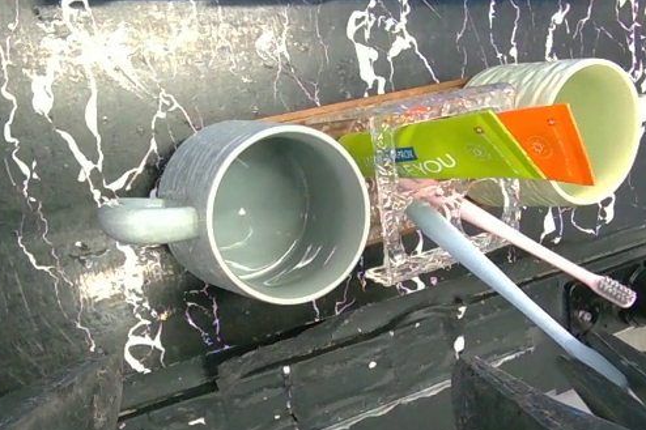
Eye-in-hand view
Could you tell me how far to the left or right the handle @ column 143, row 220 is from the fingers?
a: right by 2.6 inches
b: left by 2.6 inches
b
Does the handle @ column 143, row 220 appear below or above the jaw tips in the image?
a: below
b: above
b
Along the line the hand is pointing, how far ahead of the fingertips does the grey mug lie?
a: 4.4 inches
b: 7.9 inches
b
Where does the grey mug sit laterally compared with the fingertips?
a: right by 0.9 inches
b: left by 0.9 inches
b
